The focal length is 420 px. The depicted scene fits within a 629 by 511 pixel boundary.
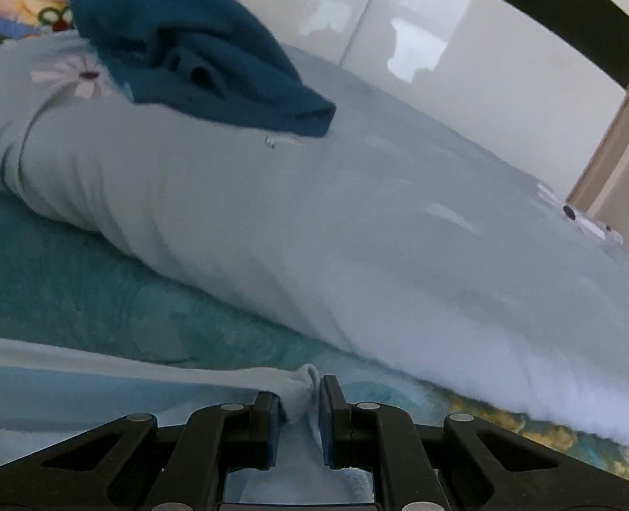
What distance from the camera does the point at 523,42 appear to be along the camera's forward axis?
1.243m

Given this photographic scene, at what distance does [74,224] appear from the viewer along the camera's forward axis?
0.817ft

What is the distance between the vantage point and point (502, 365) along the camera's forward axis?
259 millimetres

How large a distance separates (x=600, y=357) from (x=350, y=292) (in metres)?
0.244

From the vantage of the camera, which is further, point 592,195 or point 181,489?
point 592,195

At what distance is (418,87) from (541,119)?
18.83 inches

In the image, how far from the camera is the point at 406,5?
4.109 feet

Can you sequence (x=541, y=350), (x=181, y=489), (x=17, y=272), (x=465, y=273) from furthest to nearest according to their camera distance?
(x=465, y=273) > (x=541, y=350) > (x=17, y=272) > (x=181, y=489)

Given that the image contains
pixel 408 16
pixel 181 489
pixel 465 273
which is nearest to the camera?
pixel 181 489

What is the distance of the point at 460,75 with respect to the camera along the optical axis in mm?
1342

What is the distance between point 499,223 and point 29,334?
0.496 metres

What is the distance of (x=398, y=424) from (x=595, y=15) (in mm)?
1738

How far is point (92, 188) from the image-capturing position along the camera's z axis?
0.784 feet

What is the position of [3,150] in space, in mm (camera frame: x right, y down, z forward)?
(-214, -79, 231)

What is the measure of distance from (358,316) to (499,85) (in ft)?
4.649

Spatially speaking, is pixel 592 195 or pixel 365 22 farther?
pixel 592 195

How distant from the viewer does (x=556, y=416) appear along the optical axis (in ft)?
0.871

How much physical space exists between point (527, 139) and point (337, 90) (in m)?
1.005

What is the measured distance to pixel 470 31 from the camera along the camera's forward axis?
1261 millimetres

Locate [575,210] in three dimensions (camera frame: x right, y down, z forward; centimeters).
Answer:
(74.7, -14.3, 104.8)

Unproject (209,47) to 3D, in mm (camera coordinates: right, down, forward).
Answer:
(-111, -228, 413)

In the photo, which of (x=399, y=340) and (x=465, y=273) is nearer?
(x=399, y=340)

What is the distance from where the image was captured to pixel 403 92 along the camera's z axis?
140.2 centimetres
